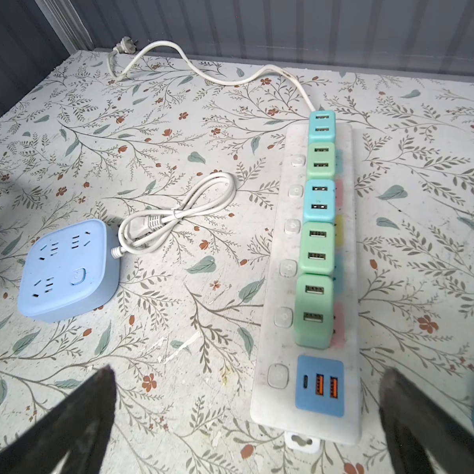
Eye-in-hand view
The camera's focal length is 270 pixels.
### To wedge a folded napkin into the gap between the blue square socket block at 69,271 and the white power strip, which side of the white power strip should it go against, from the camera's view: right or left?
Left

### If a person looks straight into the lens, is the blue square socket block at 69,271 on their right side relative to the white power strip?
Yes

